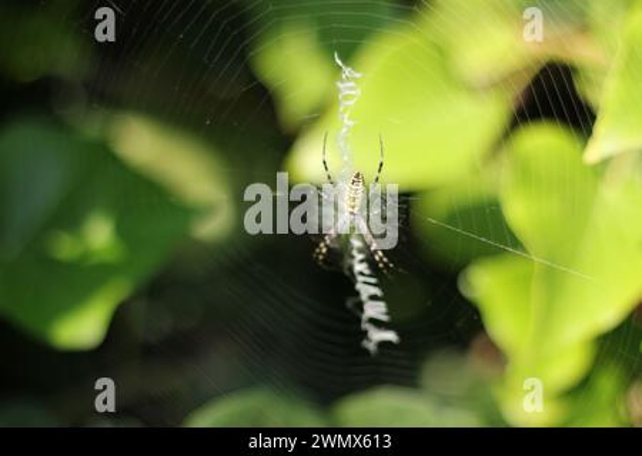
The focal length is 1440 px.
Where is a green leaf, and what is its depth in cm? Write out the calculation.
Location: (407, 117)
Edges: (296, 143), (510, 97)
Size in the image = √((510 − 296)² + (143 − 97)²) = 219 px
Real size ≈ 8.5 cm
Depth = focal length × real size ÷ size in the image = 1440 × 8.5 ÷ 219 = 55.9 cm
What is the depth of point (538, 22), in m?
0.560
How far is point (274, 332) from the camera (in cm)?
68.6
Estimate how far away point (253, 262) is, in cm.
65.9
